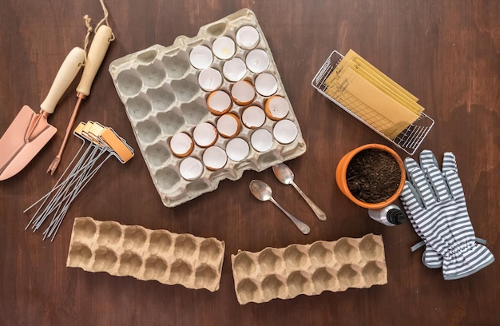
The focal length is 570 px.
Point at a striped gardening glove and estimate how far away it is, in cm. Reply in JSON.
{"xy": [442, 217], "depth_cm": 108.8}
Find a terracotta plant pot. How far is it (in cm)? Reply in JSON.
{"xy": [344, 171], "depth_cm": 103.9}
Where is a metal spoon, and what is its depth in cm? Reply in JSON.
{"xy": [267, 195], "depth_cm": 108.7}
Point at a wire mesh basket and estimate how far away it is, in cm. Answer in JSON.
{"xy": [399, 140], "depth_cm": 110.3}
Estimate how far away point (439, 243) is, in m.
1.084
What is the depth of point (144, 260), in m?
1.062
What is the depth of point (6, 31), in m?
1.093
